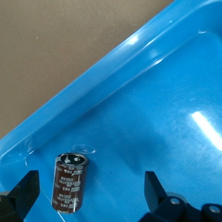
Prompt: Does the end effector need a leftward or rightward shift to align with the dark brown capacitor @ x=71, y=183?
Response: Left

